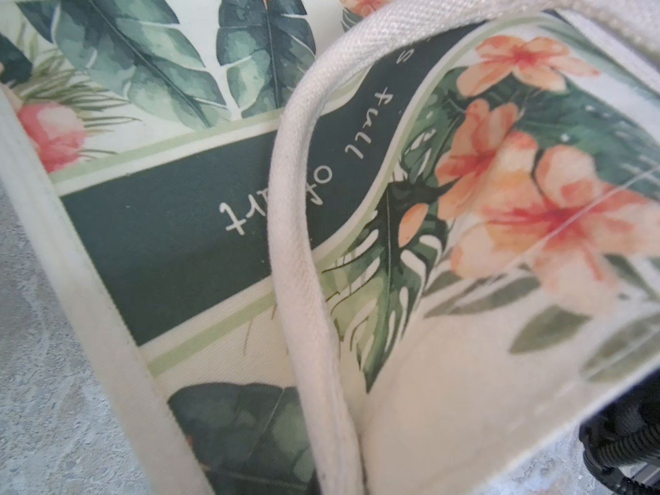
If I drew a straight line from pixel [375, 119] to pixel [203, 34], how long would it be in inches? 3.9
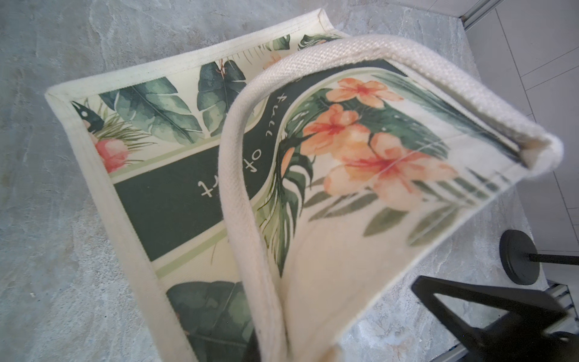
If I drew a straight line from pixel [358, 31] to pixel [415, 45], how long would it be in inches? 15.2
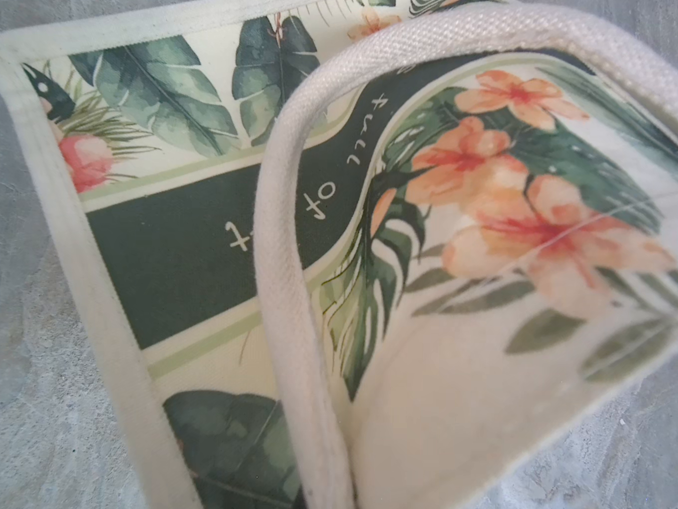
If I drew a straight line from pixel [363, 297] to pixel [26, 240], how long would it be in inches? 10.1
